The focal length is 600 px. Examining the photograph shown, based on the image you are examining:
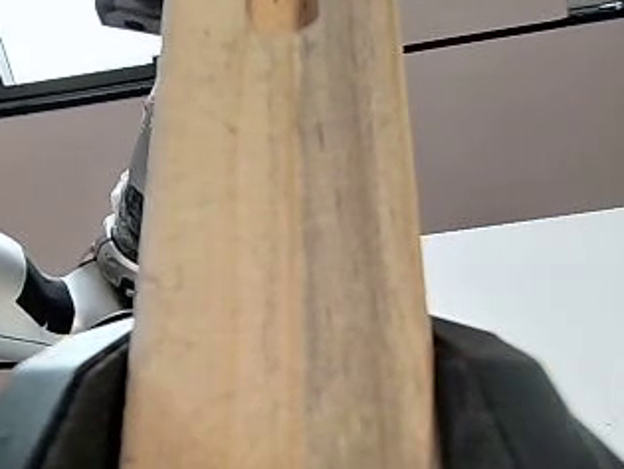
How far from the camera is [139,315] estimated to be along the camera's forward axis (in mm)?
82

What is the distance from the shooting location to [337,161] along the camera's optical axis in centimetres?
9.1

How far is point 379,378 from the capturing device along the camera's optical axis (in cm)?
7.4

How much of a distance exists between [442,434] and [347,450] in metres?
0.013

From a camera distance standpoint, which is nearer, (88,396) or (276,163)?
(88,396)

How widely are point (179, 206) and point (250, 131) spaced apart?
0.053 ft

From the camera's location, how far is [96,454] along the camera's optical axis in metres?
0.069

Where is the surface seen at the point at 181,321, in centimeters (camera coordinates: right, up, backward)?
(-1.8, -1.2, -8.0)

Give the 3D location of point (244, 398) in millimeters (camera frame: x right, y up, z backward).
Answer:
(-8, -21, -73)

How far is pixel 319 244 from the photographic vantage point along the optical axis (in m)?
0.084

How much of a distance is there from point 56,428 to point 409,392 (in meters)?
0.041

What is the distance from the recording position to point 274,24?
0.350 feet

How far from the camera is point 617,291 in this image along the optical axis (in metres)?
0.631

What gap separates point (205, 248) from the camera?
85mm

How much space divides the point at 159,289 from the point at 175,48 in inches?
1.75

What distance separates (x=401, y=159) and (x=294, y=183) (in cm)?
1.7

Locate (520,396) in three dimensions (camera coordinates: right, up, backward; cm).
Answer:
(2.3, -1.8, -6.6)

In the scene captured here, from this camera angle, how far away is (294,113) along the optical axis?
3.73 inches
